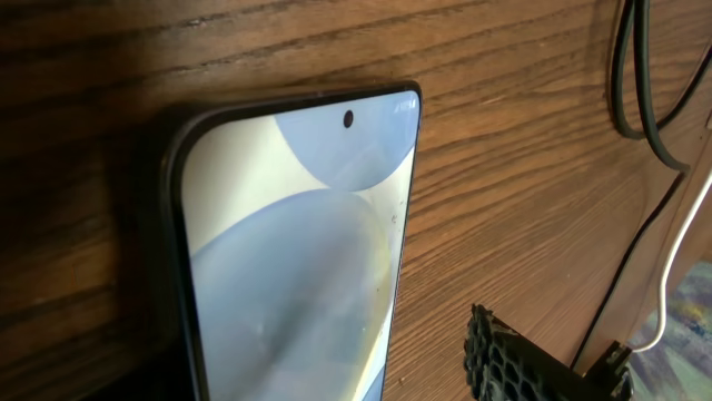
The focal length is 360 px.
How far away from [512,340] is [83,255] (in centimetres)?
8.8

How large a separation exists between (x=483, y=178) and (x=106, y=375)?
0.132m

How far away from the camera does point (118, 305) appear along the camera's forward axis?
7.7 cm

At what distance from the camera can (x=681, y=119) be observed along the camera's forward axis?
0.276 m

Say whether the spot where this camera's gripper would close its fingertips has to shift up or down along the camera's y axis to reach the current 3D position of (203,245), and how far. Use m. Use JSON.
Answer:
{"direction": "up", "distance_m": 0.026}

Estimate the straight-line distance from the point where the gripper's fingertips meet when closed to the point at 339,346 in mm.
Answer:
15

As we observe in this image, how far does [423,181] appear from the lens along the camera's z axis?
12.2 cm

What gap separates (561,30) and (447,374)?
0.554ft

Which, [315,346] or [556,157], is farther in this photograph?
[556,157]

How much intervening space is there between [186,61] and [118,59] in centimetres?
1.1

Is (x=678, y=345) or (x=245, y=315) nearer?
(x=245, y=315)

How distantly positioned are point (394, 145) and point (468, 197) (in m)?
0.060

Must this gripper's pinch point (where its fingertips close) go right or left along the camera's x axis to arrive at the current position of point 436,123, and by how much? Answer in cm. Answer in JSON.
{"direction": "right", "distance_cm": 2.6}

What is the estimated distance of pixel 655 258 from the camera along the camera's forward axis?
0.421 meters

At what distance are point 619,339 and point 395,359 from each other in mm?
479

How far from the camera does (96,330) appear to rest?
76 millimetres

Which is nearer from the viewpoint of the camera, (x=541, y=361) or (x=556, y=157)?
(x=541, y=361)

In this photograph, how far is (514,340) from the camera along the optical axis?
0.248ft

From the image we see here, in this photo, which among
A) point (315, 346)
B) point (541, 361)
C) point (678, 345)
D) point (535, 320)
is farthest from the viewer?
point (678, 345)

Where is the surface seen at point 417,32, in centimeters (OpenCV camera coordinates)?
(1.7, -4.6, 9.8)

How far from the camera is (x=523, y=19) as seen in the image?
122mm

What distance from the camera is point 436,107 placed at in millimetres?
112

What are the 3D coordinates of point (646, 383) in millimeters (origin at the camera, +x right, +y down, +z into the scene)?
(698, 439, 861)

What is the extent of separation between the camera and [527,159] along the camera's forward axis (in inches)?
6.19

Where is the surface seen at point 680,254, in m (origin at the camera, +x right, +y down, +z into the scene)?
(0.474, 0.078, 0.525)

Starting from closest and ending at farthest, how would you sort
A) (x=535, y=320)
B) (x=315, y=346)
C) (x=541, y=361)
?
(x=541, y=361) < (x=315, y=346) < (x=535, y=320)

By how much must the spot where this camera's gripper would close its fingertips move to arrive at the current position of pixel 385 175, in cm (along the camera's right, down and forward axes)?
(0.8, -4.0, 0.0)
